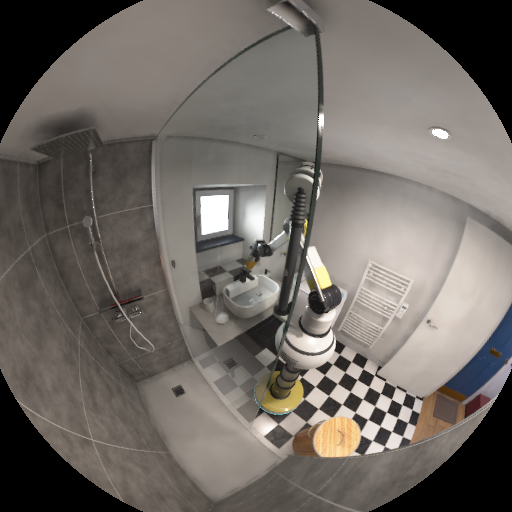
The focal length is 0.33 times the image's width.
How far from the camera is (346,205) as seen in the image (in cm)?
154.3

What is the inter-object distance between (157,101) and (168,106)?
0.209 feet

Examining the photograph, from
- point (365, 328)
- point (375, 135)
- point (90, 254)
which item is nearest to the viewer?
point (375, 135)

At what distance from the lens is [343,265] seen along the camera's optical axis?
1.75m

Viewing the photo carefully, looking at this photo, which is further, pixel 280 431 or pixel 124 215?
pixel 280 431

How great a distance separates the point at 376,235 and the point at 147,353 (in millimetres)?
2455

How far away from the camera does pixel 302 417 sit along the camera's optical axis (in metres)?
1.07

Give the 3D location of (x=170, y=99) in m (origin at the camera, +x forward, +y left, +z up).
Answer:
(0.319, 0.272, 0.497)

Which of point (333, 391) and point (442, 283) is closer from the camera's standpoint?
point (442, 283)

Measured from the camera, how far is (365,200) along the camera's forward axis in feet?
4.49

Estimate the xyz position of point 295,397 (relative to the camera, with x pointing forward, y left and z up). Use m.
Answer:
(1.108, -0.354, -1.269)

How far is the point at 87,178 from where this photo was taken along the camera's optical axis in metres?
0.50

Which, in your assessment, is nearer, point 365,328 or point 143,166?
point 143,166

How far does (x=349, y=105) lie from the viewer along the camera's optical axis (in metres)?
0.30

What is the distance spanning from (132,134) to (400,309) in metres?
2.50

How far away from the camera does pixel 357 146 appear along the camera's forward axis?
69.0 centimetres

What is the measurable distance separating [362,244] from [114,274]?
7.025ft

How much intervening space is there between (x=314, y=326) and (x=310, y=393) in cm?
135.5

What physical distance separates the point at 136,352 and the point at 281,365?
1.55m

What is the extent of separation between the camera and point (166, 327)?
120.3cm

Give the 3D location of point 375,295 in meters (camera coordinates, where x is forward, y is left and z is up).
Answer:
(1.412, -1.240, -0.410)

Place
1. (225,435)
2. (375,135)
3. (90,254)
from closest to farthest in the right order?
(375,135) → (90,254) → (225,435)

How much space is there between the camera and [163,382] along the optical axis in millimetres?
1221
